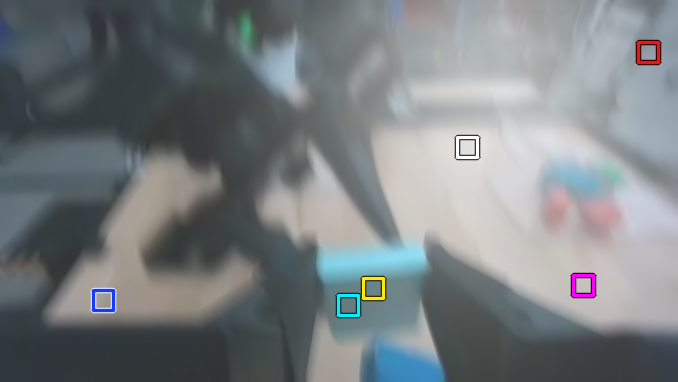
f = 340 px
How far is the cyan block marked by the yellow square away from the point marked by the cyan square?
0.4 in
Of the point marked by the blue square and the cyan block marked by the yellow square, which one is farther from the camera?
the point marked by the blue square
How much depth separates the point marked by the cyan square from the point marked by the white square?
17.8 in
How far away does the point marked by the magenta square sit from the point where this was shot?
13.2 in
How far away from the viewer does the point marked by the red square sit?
121.2 in
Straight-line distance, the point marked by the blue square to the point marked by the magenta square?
18.2 in
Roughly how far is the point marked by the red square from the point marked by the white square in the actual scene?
149.8 in
